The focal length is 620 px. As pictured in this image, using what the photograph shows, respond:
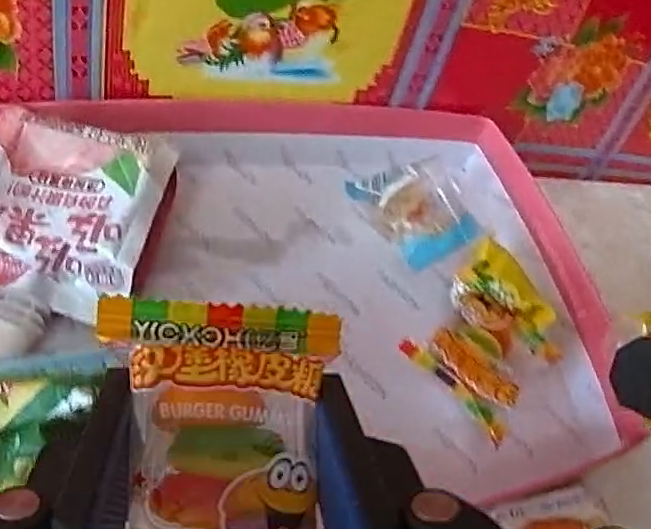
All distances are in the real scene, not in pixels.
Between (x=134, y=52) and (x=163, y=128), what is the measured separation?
3.7 cm

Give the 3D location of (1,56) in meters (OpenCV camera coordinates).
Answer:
(-0.122, -0.080, 0.201)

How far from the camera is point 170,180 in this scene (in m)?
0.22

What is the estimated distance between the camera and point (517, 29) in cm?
25.4

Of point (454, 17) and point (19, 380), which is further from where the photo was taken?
point (454, 17)

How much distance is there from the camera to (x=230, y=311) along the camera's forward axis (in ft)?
0.39

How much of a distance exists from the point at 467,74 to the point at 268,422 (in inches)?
8.29

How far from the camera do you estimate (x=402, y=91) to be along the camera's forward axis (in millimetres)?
268

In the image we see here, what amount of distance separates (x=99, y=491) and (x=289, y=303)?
150 millimetres

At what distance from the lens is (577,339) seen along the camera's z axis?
0.24 metres

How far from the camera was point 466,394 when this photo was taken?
0.671 feet

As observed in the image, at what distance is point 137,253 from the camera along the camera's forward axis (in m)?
0.19

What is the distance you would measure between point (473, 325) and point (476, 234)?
38 mm

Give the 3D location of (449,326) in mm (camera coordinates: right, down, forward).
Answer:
(44, 22, 215)

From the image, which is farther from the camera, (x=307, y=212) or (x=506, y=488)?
(x=307, y=212)

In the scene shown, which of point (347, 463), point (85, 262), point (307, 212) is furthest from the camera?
point (307, 212)

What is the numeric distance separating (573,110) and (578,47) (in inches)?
1.66

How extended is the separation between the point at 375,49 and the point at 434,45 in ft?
0.09

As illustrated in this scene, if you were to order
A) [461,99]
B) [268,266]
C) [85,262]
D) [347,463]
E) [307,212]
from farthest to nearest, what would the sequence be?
[461,99] > [307,212] > [268,266] > [85,262] > [347,463]

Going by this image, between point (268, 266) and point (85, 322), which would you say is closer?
point (85, 322)

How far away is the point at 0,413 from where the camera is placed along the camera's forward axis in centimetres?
15.0

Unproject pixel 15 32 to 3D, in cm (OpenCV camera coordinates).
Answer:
(-11.3, -8.7, 19.5)

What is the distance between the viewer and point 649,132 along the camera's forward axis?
0.33 m
